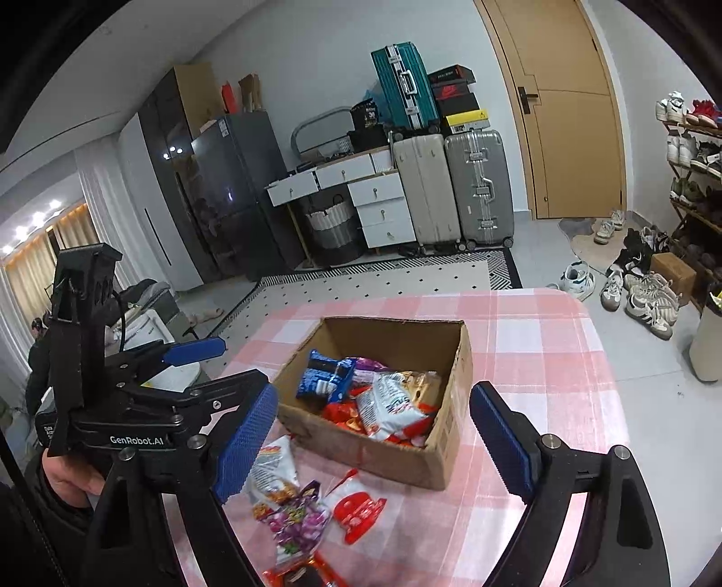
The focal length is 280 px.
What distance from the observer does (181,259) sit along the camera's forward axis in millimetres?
2935

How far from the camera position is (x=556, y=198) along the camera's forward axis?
1.923 m

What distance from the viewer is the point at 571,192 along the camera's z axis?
1837 mm

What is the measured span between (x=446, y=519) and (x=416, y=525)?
1.33 inches

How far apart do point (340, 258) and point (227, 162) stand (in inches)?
54.71

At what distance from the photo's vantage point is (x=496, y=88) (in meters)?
1.536

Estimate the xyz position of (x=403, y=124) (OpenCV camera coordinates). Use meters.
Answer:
(0.210, -1.273, 1.571)

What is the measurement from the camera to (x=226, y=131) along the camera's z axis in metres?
1.755

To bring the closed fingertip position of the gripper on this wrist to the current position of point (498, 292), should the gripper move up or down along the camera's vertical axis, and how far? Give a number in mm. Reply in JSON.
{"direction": "up", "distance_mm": 77}

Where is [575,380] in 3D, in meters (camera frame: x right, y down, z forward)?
(0.289, 0.098, 0.310)

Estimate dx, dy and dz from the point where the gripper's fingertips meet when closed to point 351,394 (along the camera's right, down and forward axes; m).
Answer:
(-0.030, 0.077, 0.244)

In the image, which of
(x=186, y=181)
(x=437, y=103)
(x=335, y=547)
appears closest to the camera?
(x=335, y=547)

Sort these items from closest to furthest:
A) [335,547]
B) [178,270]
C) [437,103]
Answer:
[335,547]
[437,103]
[178,270]

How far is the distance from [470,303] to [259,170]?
7.610 ft

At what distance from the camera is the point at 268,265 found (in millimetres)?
2579

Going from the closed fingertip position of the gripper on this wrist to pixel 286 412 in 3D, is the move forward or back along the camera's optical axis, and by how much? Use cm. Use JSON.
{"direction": "forward", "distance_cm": 15.3}

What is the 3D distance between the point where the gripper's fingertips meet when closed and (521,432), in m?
0.071

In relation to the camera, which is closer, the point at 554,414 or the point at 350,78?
the point at 554,414

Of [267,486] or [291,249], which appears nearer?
[267,486]

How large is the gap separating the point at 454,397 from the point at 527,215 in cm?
246.9

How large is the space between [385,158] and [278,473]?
76.24 inches

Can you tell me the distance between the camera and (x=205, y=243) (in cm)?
272.3

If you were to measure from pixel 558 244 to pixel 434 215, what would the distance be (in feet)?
3.145

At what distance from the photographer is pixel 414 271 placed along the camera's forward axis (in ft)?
6.365

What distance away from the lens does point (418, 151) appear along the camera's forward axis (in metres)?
1.622

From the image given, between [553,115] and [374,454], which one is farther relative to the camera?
[553,115]

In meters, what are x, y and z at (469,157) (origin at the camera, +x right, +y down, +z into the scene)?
(0.643, -1.019, 1.544)
